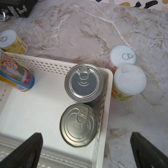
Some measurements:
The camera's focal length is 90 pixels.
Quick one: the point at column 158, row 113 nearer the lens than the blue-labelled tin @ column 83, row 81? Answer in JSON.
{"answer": false}
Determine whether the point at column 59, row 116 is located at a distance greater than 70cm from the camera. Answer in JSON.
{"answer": false}
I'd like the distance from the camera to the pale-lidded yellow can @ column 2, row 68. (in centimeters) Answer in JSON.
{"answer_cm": 22.4}
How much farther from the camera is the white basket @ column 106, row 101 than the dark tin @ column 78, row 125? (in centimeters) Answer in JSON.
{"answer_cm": 3.3}
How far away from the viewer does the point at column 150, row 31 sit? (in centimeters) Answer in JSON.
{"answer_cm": 37.1}
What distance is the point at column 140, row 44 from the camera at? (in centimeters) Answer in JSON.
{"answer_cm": 35.4}
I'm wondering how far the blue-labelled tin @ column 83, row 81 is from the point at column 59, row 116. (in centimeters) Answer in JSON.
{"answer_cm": 14.8}
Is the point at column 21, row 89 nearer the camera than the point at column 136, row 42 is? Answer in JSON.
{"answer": true}
